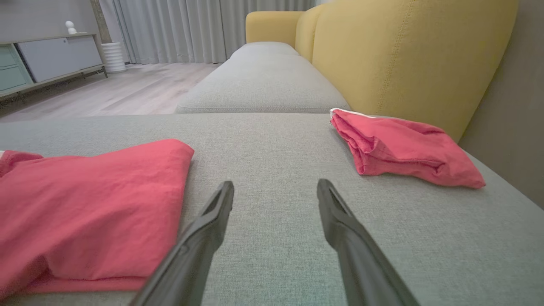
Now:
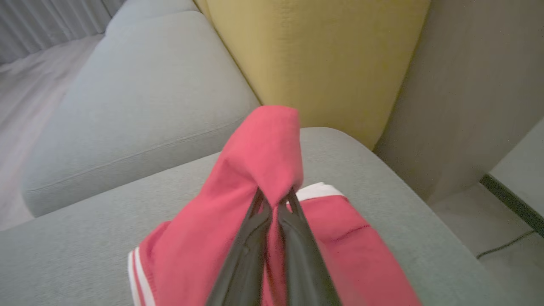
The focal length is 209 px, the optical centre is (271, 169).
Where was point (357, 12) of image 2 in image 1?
[447, 47]
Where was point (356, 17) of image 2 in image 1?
[446, 50]
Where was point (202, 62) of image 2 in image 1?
[312, 77]
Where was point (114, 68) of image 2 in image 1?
[245, 69]
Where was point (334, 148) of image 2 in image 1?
hidden
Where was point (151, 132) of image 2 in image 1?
[275, 98]
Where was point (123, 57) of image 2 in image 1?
[250, 66]
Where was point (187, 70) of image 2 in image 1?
[301, 78]
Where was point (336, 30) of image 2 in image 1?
[430, 56]
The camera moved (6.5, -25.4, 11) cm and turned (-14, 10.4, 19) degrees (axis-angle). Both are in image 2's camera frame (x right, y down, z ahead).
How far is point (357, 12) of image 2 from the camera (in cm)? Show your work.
Match in image 1: (447, 47)
Lens distortion: too large to triangulate
Depth ≈ 31.4 cm
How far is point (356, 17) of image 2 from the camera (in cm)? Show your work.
Match in image 1: (446, 50)
Lens distortion: too large to triangulate
Depth ≈ 31.8 cm
